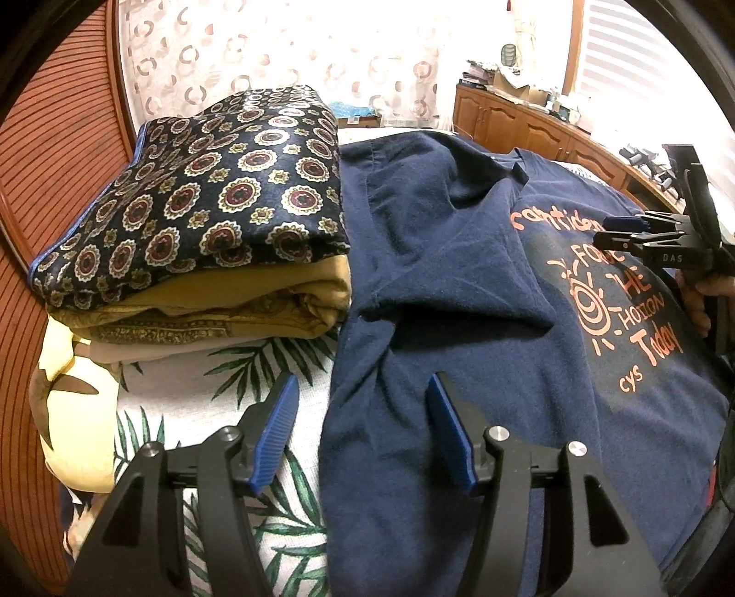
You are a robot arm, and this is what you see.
What's the distance to the surface at (364, 133) from the camera position? Answer in centimeters. Number only.
117.5
Nearer to camera: the surface at (460, 276), or the surface at (364, 103)?
surface at (460, 276)
What depth would a depth sensor at the camera report for the surface at (279, 77)? Answer in centimeters. Number only.
134.0
Give me the depth of the surface at (268, 404). Answer in centimeters. Number only.
9.0
